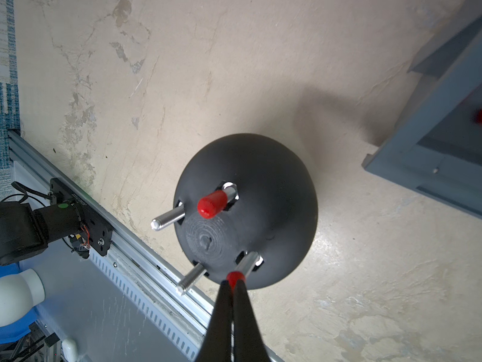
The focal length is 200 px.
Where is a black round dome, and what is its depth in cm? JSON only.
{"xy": [266, 224], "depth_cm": 12.1}
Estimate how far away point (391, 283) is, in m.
0.192
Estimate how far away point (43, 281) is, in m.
0.587
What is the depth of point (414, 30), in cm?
15.4
